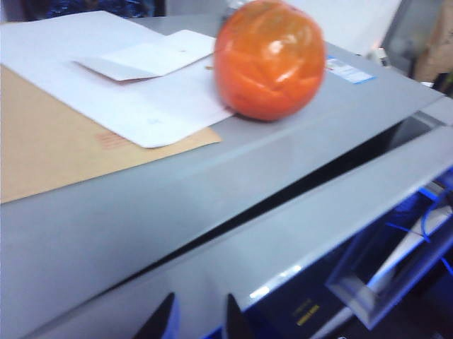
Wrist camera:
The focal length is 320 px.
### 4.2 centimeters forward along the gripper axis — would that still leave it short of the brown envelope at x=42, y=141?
yes

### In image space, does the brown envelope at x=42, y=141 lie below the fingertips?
no

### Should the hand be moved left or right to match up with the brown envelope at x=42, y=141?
left

